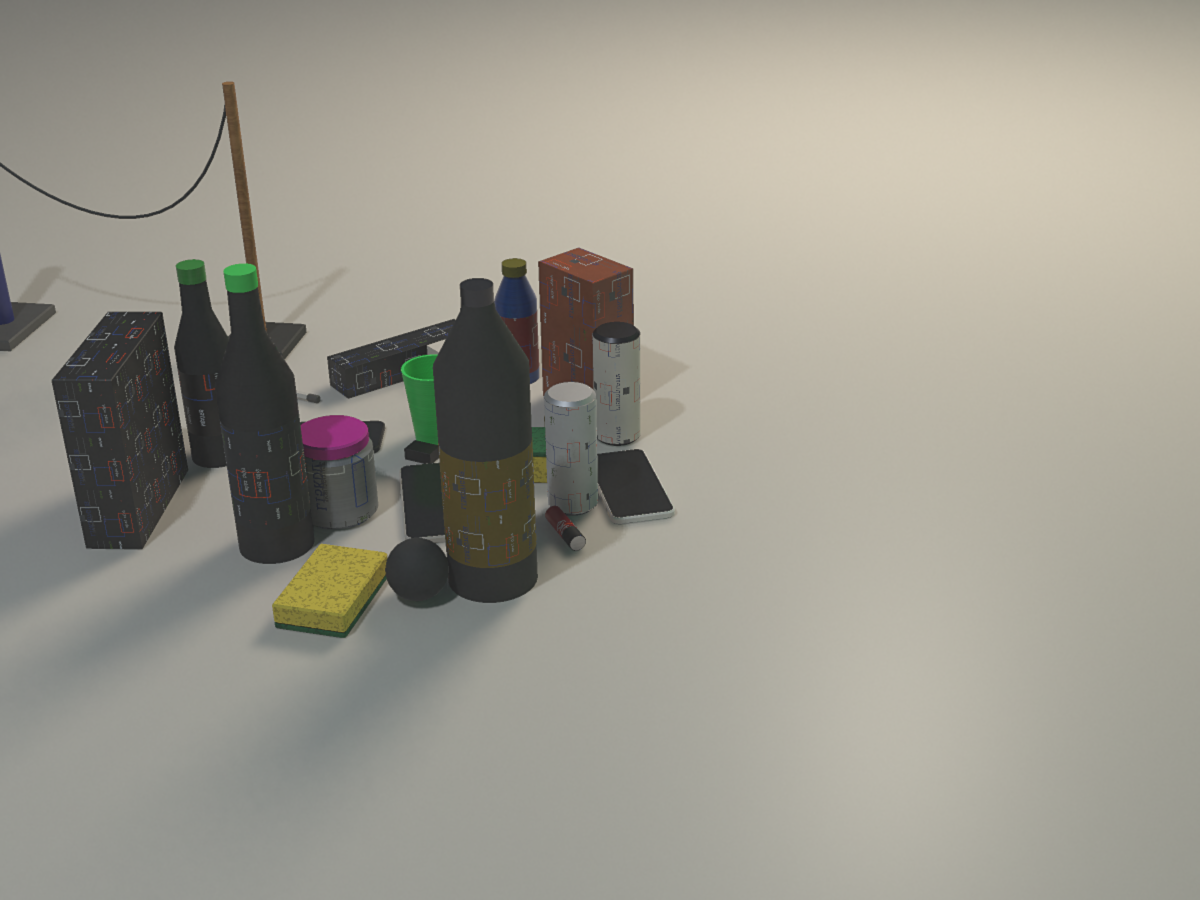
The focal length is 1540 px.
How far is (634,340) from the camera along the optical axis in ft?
5.560

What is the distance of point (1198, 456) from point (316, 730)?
1.015 meters

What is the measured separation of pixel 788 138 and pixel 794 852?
1801 mm

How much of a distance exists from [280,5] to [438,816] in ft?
9.626

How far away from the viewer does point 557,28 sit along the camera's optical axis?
3490 mm

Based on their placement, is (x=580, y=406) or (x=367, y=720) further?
(x=580, y=406)

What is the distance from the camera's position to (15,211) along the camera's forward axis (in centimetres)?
247.2

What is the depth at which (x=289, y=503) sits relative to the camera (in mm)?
1523

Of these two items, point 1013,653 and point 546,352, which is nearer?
point 1013,653

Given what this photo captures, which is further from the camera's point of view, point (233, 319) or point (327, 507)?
point (327, 507)

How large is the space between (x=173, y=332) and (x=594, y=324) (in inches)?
25.01

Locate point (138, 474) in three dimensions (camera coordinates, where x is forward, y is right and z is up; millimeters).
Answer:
(1558, -466, -25)

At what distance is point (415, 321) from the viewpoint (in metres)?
2.067

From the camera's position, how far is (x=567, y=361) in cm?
180.6

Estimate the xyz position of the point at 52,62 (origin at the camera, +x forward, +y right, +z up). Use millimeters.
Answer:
(3291, -1168, 827)

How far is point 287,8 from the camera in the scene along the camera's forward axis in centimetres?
370.6

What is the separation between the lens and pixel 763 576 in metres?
1.513

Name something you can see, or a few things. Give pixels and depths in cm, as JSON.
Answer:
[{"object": "block", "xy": [421, 452], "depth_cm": 171.7}, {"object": "jar", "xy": [339, 471], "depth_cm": 156.4}]
